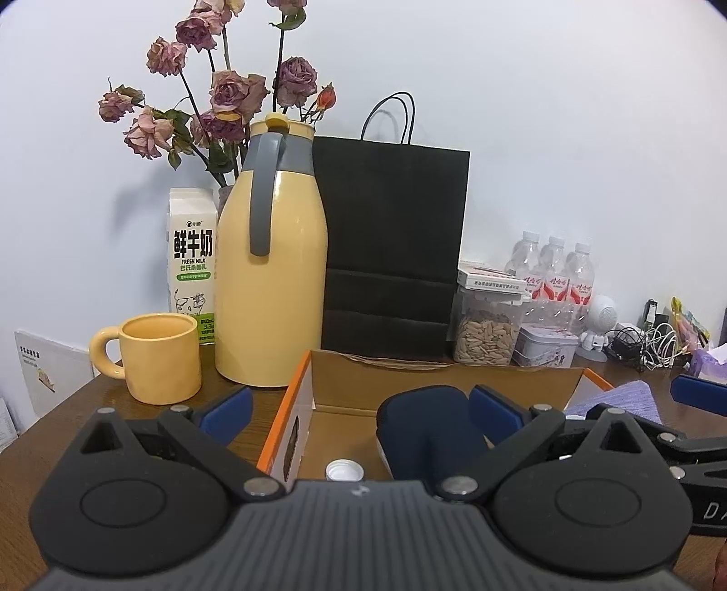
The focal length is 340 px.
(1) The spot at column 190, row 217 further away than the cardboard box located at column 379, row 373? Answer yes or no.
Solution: yes
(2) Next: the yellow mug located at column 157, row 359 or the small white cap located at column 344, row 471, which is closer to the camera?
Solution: small white cap
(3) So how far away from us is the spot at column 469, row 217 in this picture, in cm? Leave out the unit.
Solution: 58.2
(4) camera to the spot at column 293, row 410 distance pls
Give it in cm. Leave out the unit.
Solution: 23.8
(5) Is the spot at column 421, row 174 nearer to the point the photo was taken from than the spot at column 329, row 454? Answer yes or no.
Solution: no
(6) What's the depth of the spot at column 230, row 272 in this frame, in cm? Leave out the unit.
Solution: 35.0
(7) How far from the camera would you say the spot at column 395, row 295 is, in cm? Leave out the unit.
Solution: 49.8
